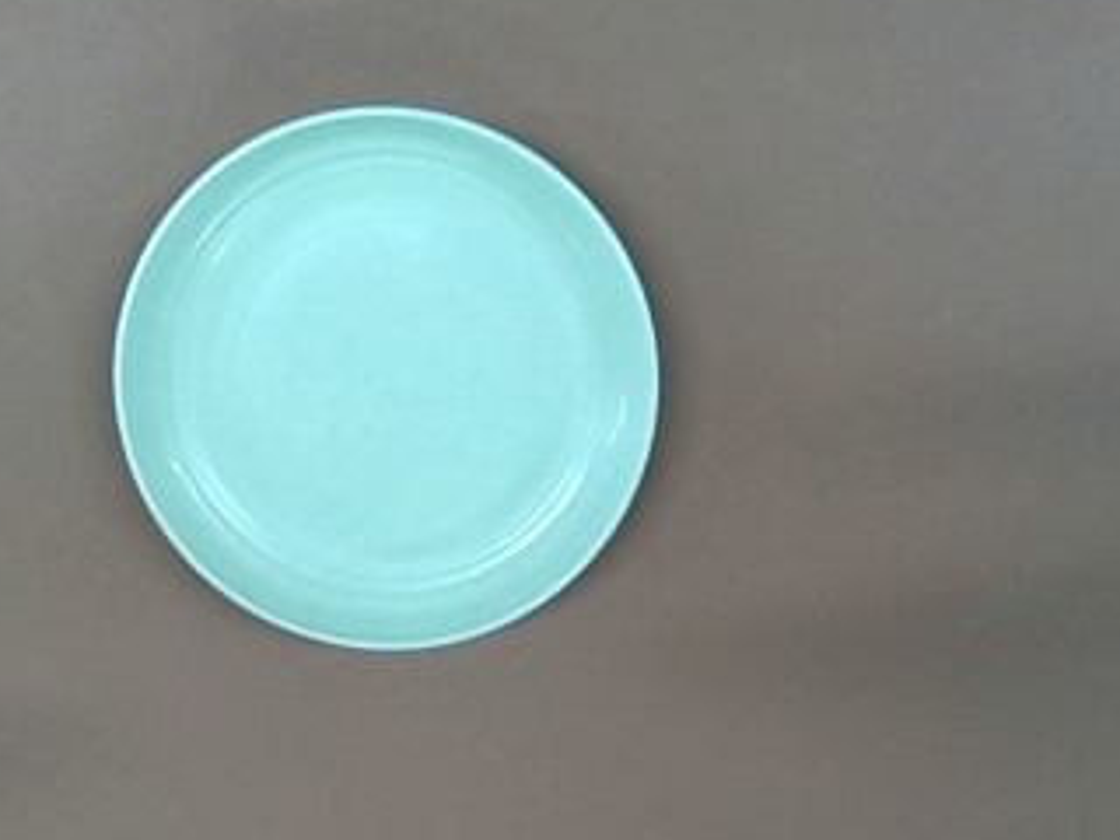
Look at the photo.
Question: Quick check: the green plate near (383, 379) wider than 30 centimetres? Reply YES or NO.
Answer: NO.

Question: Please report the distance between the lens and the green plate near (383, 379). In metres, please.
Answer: ~0.513 metres.

